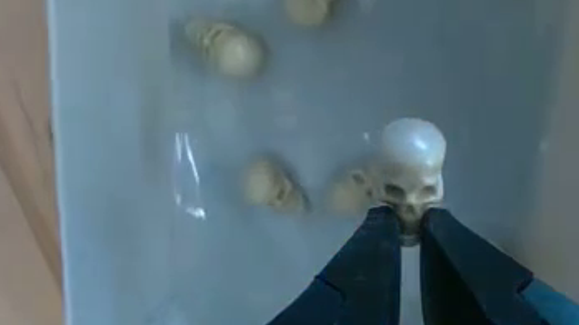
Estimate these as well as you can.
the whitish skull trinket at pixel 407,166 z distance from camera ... 98 millimeters
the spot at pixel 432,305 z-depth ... 90 millimeters
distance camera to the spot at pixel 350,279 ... 74 millimeters
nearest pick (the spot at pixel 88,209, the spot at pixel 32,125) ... The spot at pixel 88,209
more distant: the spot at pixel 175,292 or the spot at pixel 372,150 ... The spot at pixel 175,292
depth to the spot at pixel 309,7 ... 164 millimeters
